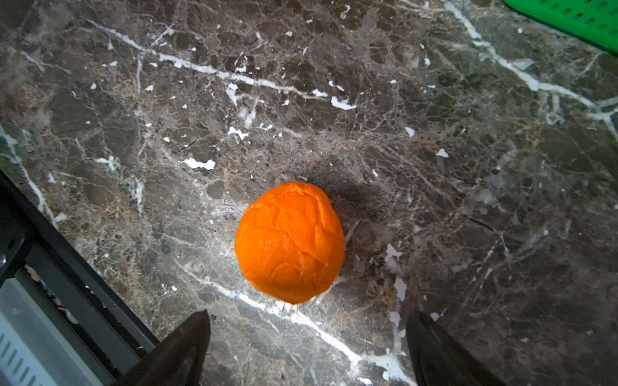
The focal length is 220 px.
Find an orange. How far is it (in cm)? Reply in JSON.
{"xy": [288, 245], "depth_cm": 11.0}
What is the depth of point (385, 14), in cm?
18.1
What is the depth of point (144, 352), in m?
0.192
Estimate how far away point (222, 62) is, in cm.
20.3
